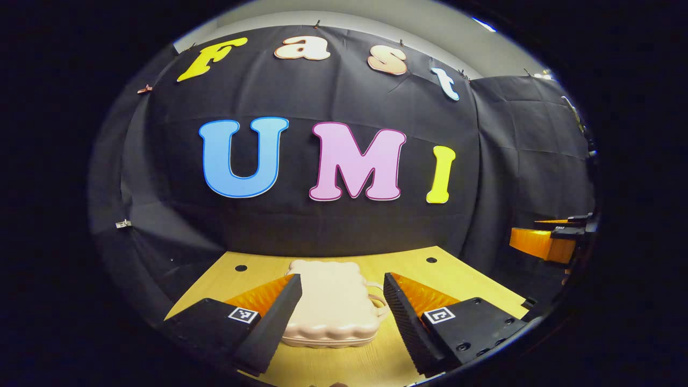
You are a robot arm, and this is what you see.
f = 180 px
> Need depth of the spot at pixel (293, 210) from the camera. (Unit: mm)
about 603 mm
> Tell me the distance from the camera to the spot at pixel (413, 127). (Unit: mm)
about 590 mm
> How far into the scene is the spot at pixel (470, 201), counting from the camera, in mm?
about 766 mm
